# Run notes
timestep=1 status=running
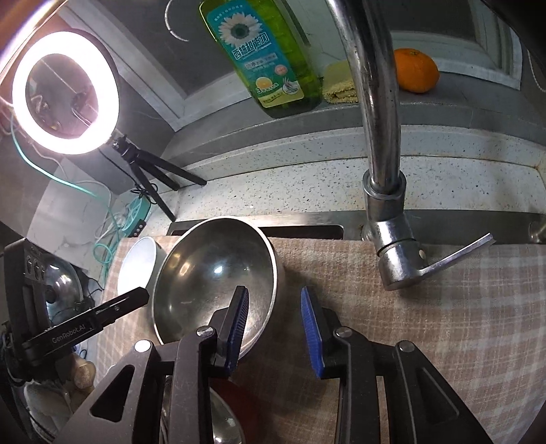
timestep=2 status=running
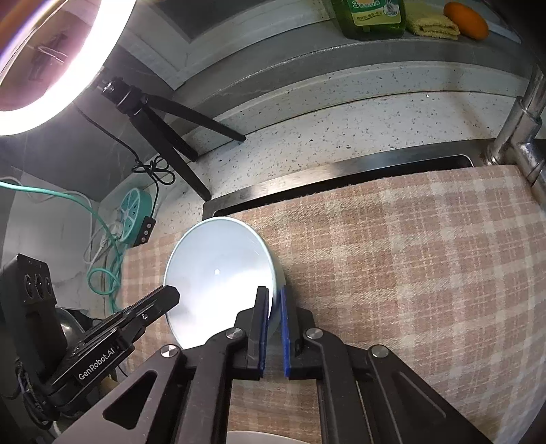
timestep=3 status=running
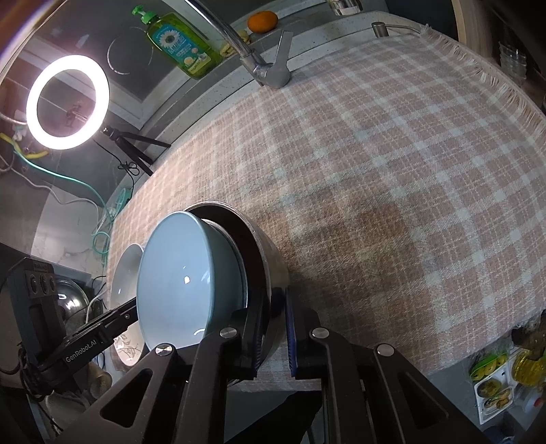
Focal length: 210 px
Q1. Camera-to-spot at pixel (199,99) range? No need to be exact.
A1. I'd estimate 427 millimetres.

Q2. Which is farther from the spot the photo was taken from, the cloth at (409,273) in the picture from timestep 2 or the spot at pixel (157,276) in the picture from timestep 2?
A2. The spot at pixel (157,276) in the picture from timestep 2 is further away.

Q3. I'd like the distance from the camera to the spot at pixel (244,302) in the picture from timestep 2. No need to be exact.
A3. Looks like 161 millimetres.

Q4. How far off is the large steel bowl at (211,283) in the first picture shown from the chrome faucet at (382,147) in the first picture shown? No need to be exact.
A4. Estimated: 198 millimetres.

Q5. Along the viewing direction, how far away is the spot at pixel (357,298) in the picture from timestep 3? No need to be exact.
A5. About 153 millimetres.

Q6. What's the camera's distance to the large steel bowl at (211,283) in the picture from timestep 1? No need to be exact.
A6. Around 213 millimetres.

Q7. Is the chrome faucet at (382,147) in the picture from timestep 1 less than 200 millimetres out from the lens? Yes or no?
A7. yes

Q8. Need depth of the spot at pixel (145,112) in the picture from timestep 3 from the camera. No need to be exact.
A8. The spot at pixel (145,112) in the picture from timestep 3 sits about 507 millimetres away.

